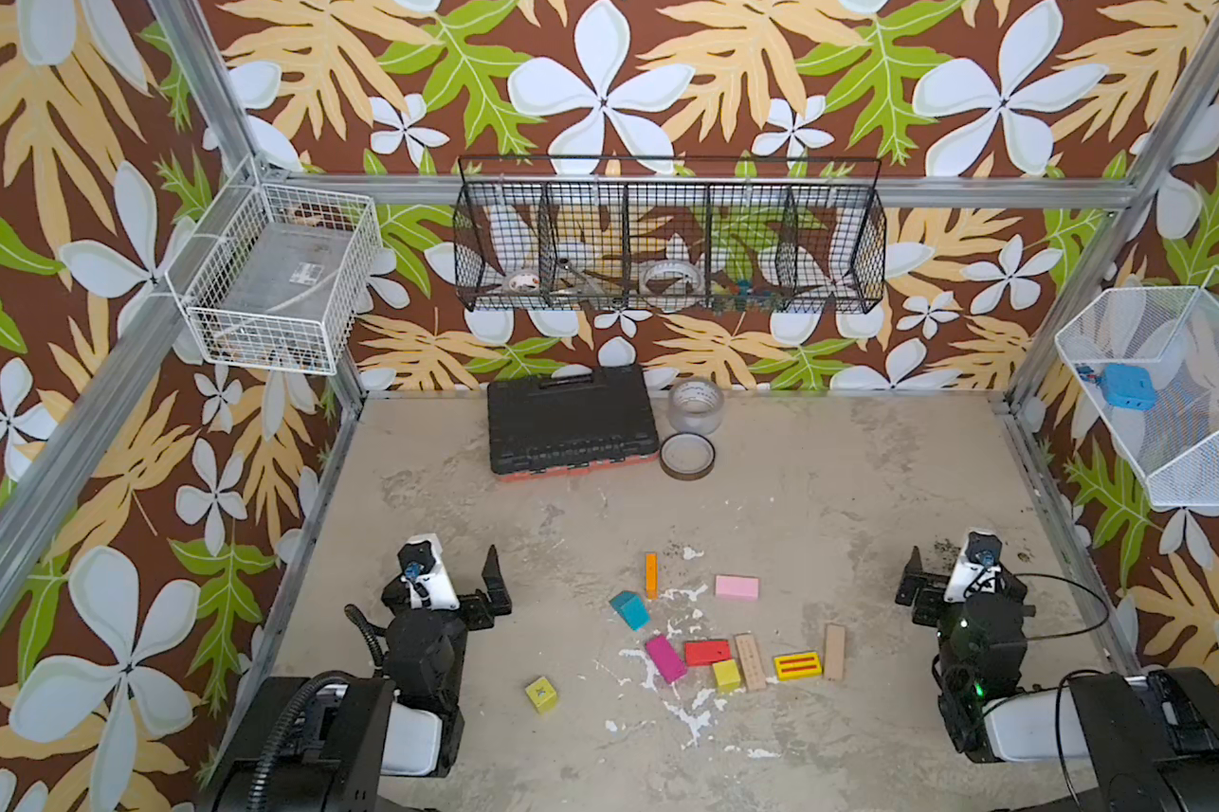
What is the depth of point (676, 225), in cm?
97.7
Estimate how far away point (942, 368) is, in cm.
122.9
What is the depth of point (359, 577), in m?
1.009
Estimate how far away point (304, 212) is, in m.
0.943
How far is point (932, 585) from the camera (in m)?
0.820
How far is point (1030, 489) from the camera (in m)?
1.126
